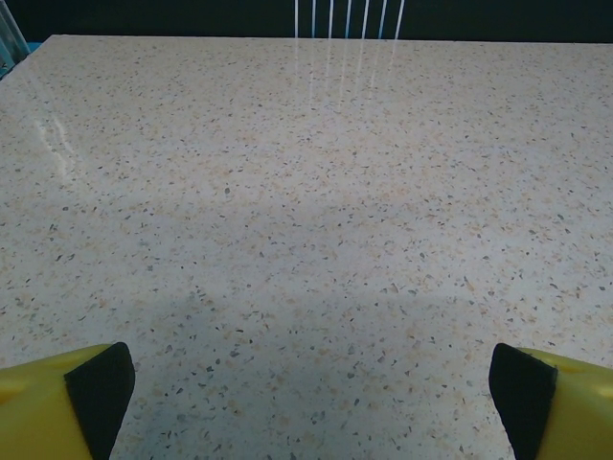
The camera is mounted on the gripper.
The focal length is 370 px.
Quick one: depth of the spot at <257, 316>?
18.3 cm, roughly.
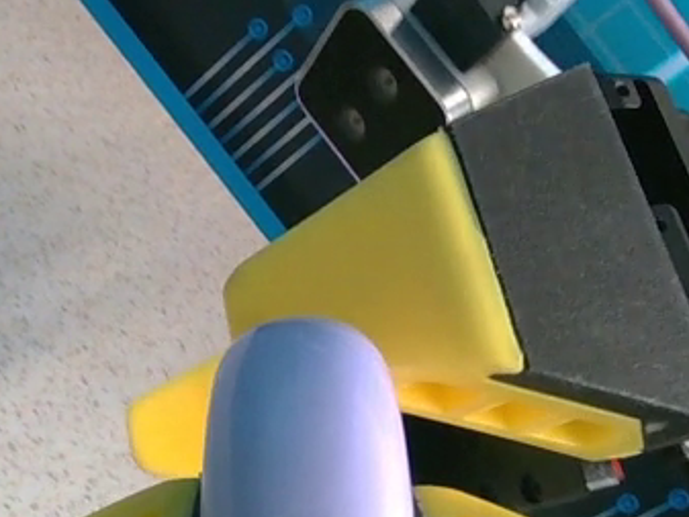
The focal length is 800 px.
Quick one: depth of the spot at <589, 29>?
63.9 cm, roughly.
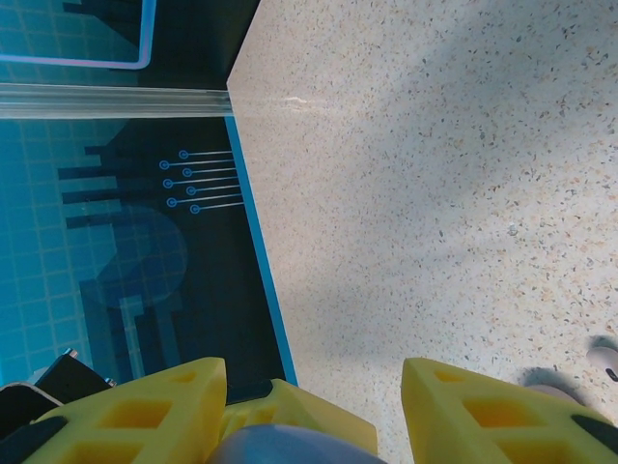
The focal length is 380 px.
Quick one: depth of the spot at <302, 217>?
53.1 cm, roughly.
